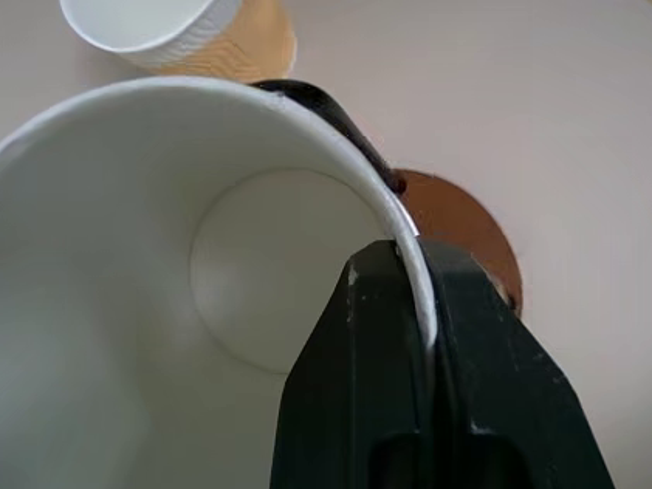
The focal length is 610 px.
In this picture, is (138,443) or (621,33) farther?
(621,33)

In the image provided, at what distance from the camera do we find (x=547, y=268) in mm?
239

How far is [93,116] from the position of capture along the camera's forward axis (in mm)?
77

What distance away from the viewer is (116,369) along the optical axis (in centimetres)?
12.4

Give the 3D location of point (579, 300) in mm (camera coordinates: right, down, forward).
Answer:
(98, 22, 234)

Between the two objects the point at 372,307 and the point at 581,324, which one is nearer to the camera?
the point at 372,307

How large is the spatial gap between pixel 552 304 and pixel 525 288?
0.037 feet

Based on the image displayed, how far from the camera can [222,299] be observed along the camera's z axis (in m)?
0.149

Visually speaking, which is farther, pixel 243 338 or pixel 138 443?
pixel 243 338

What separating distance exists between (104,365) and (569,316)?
17.8cm

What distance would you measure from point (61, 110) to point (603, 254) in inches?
8.38

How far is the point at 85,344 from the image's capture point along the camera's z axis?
0.381ft

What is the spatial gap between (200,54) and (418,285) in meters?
0.185

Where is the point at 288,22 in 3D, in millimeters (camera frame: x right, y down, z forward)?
(-17, -101, 273)

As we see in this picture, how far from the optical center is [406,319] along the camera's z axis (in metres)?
0.069

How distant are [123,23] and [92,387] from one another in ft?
0.517

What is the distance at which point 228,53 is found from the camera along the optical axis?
0.237 metres

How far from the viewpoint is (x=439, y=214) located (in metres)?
0.246

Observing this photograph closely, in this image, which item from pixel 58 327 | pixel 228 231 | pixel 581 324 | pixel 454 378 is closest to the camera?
pixel 454 378

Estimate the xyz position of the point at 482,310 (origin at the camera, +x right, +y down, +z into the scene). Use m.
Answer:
(0.018, 0.007, 0.069)

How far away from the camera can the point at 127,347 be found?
0.424 ft

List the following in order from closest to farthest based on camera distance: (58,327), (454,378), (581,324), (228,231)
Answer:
(454,378), (58,327), (228,231), (581,324)

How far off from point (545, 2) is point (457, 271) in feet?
0.727
